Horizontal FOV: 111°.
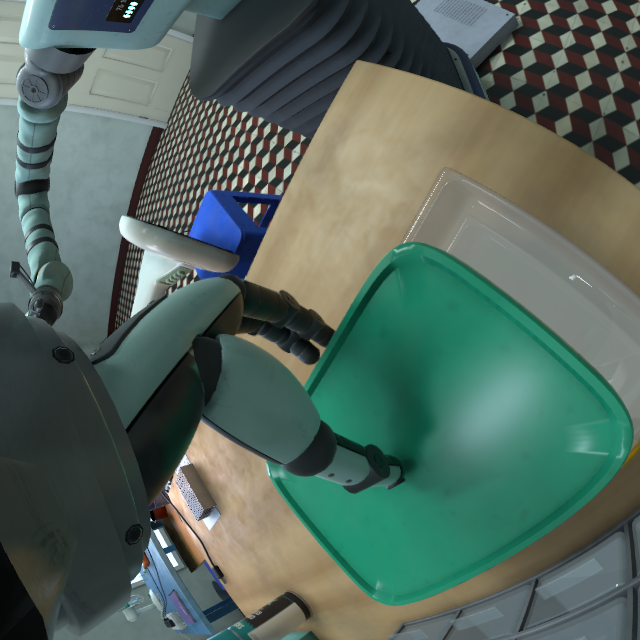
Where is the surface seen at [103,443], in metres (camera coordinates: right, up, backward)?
(-0.031, -0.018, -0.038)

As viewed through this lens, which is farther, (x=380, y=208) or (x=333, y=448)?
(x=380, y=208)

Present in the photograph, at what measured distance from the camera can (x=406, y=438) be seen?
0.127 m

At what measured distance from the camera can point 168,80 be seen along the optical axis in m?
2.147

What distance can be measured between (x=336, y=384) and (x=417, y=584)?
0.113 metres

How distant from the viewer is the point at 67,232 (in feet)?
8.335

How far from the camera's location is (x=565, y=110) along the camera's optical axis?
653mm

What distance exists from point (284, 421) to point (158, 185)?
307.6 cm

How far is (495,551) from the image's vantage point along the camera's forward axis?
98mm

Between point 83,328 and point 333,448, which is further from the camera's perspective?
point 83,328

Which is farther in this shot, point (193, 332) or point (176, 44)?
point (176, 44)

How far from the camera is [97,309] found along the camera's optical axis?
335.3 cm

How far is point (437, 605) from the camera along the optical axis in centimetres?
25.2

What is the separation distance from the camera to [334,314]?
12.88 inches

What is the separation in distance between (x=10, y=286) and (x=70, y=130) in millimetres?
1726

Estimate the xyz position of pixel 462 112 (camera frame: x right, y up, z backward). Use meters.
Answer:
(0.119, 0.174, -0.221)

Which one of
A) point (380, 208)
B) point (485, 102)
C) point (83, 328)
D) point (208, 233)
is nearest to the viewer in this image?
point (485, 102)

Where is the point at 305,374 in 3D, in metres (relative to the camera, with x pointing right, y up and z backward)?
(-0.016, -0.060, -0.359)

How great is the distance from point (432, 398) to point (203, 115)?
2.562 meters

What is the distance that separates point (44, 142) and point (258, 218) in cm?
121.4

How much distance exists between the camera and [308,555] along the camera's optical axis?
38.2cm

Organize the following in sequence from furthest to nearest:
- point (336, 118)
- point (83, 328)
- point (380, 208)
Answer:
point (83, 328), point (336, 118), point (380, 208)

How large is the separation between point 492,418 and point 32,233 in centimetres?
74.4
